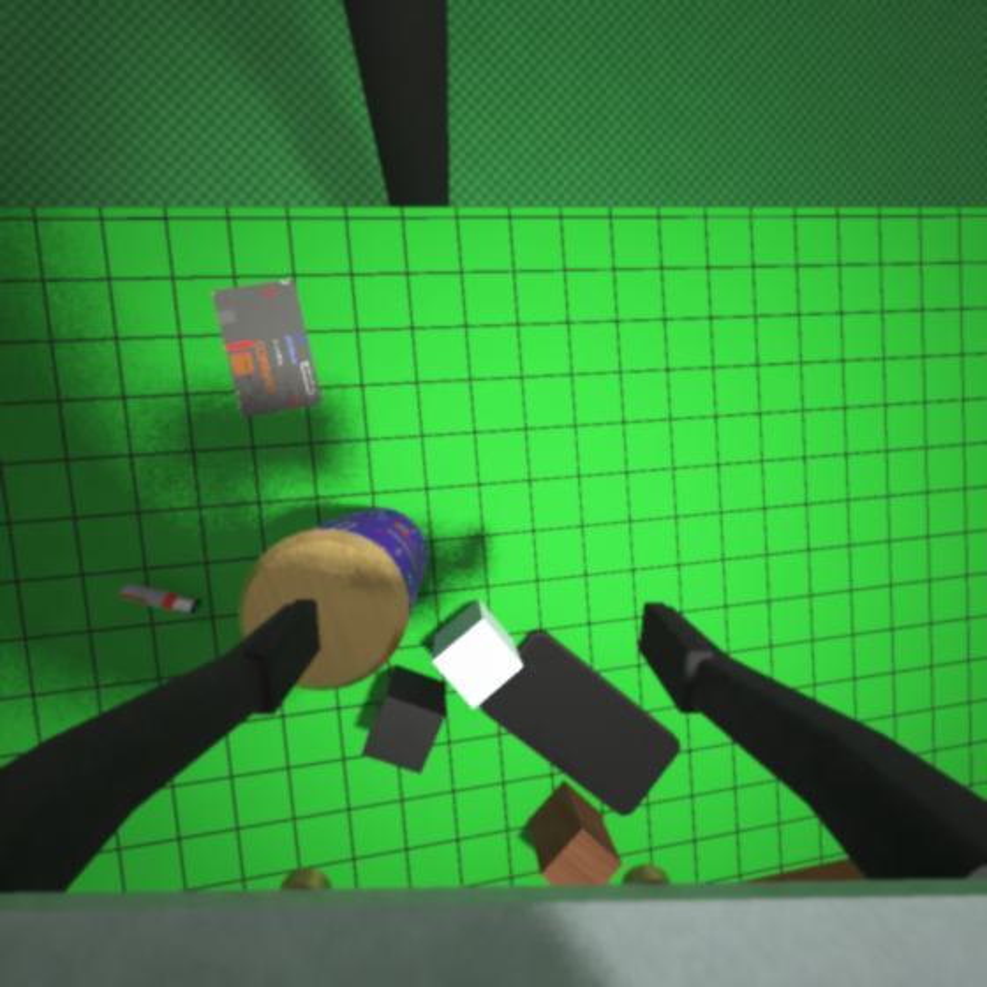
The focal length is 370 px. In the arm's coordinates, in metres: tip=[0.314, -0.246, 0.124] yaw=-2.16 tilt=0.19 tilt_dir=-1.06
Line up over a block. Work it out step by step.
Block: at (474, 653)
Spot straight below the gripper: (464, 539)
Error right in the image ≈ 0.006 m
Error up in the image ≈ -0.066 m
Image right, in the arm's axes = (cos(yaw), sin(yaw)) = (cos(-2.16), sin(-2.16)) = (-0.556, -0.831)
Image up, in the arm's axes = (-sin(yaw), cos(yaw)) = (0.831, -0.556)
Move = error right × image right + error up × image up = 0.006 × (-0.556, -0.831) + (-0.066) × (0.831, -0.556) = (-0.058, 0.032) m
New position = tip + move = (0.314, -0.246) + (-0.058, 0.032) = (0.256, -0.214) m
Length of the move = √((-0.058)² + 0.032²) = 0.066 m
Already lined up (within 0.02 m)? 0.066 ≥ 0.02, so no
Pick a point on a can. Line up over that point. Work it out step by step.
Can: at (344, 591)
Spot straight below the gripper: (464, 539)
Error right in the image ≈ -0.051 m
Error up in the image ≈ -0.001 m
Image right, in the arm's axes = (cos(yaw), sin(yaw)) = (cos(-2.16), sin(-2.16)) = (-0.556, -0.831)
Image up, in the arm's axes = (-sin(yaw), cos(yaw)) = (0.831, -0.556)
Move = error right × image right + error up × image up = -0.051 × (-0.556, -0.831) + (-0.001) × (0.831, -0.556) = (0.028, 0.043) m
New position = tip + move = (0.314, -0.246) + (0.028, 0.043) = (0.342, -0.203) m
Length of the move = √(0.028² + 0.043²) = 0.051 m
Already lined up (within 0.02 m)? 0.051 ≥ 0.02, so no
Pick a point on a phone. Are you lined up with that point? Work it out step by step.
Phone: at (582, 723)
Spot straight below the gripper: (464, 539)
Error right in the image ≈ 0.091 m
Error up in the image ≈ -0.139 m
Image right, in the arm's axes = (cos(yaw), sin(yaw)) = (cos(-2.16), sin(-2.16)) = (-0.556, -0.831)
Image up, in the arm's axes = (-sin(yaw), cos(yaw)) = (0.831, -0.556)
Move = error right × image right + error up × image up = 0.091 × (-0.556, -0.831) + (-0.139) × (0.831, -0.556) = (-0.166, 0.002) m
New position = tip + move = (0.314, -0.246) + (-0.166, 0.002) = (0.148, -0.244) m
Length of the move = √((-0.166)² + 0.002²) = 0.166 m
Lined up (within 0.02 m)? 0.166 ≥ 0.02, so no
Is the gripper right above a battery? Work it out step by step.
Battery: at (161, 598)
Spot straight below the gripper: (464, 539)
Error right in the image ≈ -0.198 m
Error up in the image ≈ -0.037 m
Image right, in the arm's axes = (cos(yaw), sin(yaw)) = (cos(-2.16), sin(-2.16)) = (-0.556, -0.831)
Image up, in the arm's axes = (-sin(yaw), cos(yaw)) = (0.831, -0.556)
Move = error right × image right + error up × image up = -0.198 × (-0.556, -0.831) + (-0.037) × (0.831, -0.556) = (0.079, 0.185) m
New position = tip + move = (0.314, -0.246) + (0.079, 0.185) = (0.393, -0.061) m
Length of the move = √(0.079² + 0.185²) = 0.201 m
Lined up (within 0.02 m)? 0.201 ≥ 0.02, so no
